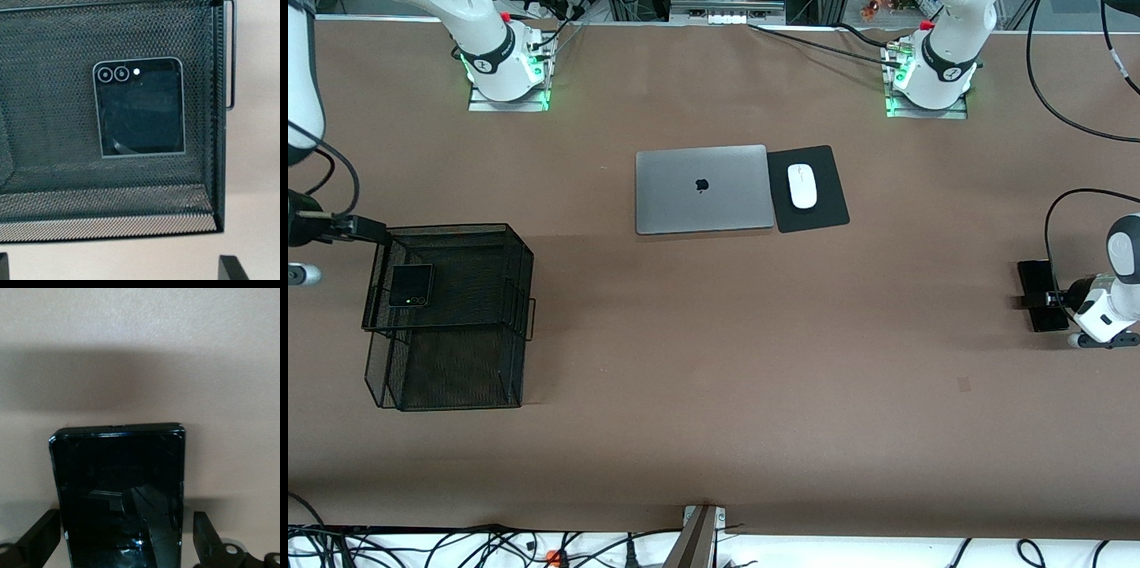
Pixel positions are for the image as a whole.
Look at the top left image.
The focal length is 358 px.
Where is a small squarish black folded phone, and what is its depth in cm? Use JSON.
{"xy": [139, 107], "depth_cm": 29.1}
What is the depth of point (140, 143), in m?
0.30
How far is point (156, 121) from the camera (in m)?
0.29
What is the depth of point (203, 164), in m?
0.38
